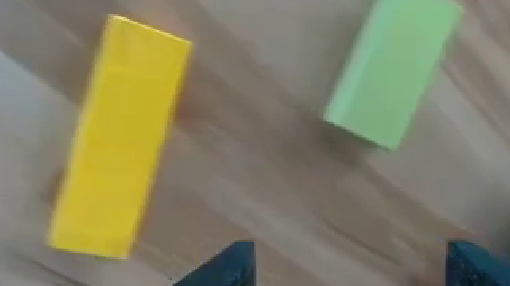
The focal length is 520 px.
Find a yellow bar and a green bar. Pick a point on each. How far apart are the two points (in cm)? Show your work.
Yellow bar: pixel (121, 137), depth ≈ 16.2 cm
Green bar: pixel (391, 57), depth ≈ 19.2 cm
Difference across the image ≈ 9.5 cm
Depth difference = 19.2 - 16.2 = 3.0 cm
Total distance = sqrt(difference across the image^2 + depth difference^2) = sqrt(9.5^2 + 3.0^2) = 10.0 cm
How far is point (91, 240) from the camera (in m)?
0.165
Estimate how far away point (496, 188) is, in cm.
24.3
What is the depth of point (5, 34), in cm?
15.5
